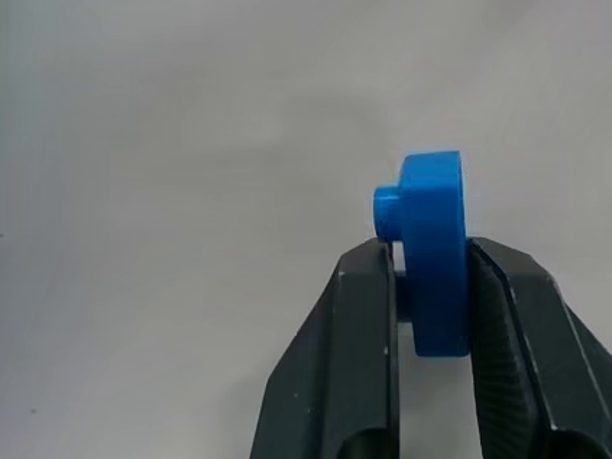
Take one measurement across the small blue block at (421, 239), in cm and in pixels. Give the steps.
True size ≈ 3.4 cm
Edges: (415, 155), (430, 357)
Size in the image = √((430 - 415)² + (357 - 155)²) = 203 px
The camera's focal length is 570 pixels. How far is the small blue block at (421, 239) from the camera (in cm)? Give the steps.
Distance from the camera = focal length × true size / size in the image = 570 × 3.4 / 203 = 9.5 cm
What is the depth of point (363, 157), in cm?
12.2
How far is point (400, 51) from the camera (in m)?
0.128
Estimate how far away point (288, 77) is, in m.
0.128
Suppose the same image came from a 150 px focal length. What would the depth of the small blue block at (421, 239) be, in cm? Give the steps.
Distance from the camera = focal length × true size / size in the image = 150 × 3.4 / 203 = 2.5 cm
